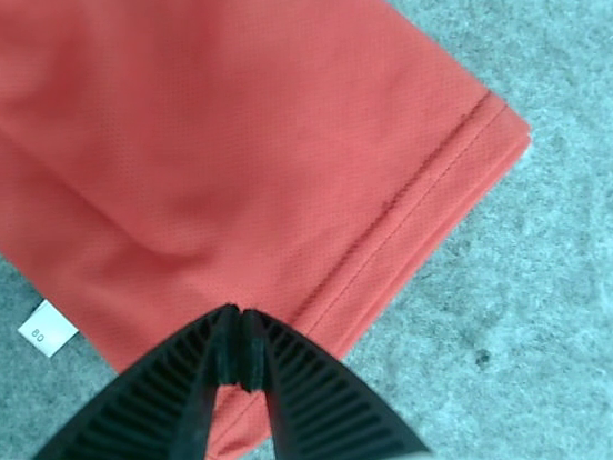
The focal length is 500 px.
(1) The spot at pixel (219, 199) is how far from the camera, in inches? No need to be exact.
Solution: I'd estimate 7 in.
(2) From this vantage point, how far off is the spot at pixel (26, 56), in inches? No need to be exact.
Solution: It's roughly 6 in from the lens.
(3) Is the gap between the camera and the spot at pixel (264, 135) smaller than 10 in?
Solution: Yes
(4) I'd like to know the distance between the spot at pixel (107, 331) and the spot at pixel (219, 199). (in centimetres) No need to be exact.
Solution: My estimate is 6 cm.
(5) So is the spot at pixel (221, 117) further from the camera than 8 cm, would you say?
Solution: Yes
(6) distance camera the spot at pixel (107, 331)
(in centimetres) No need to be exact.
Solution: Estimated at 16 cm.
